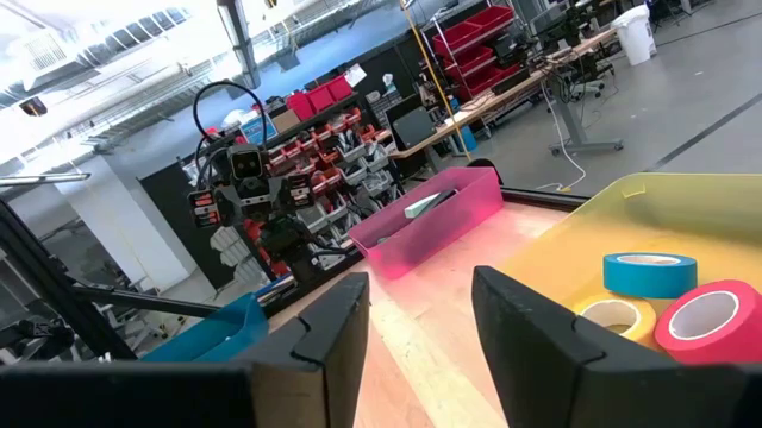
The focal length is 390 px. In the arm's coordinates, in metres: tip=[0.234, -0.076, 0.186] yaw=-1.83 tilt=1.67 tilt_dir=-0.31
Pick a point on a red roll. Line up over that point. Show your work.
Red roll: pixel (707, 332)
Going straight down, the gripper lands: below the image
Offset right in the image ~ 0.128 m
Offset up in the image ~ 0.114 m
Image right, in the arm's axes = (cos(yaw), sin(yaw)) = (cos(-1.83), sin(-1.83)) = (-0.256, -0.967)
Image up, in the arm's axes = (-sin(yaw), cos(yaw)) = (0.967, -0.256)
Move = offset right * image right + offset up * image up = 0.128 * (-0.256, -0.967) + 0.114 * (0.967, -0.256) = (0.077, -0.153) m
New position = tip + move = (0.234, -0.076) + (0.077, -0.153) = (0.311, -0.229) m
Length of the move = sqrt(0.077**2 + (-0.153)**2) = 0.171 m
Lined up before moving (within 0.02 m)? 0.171 >= 0.02, so no
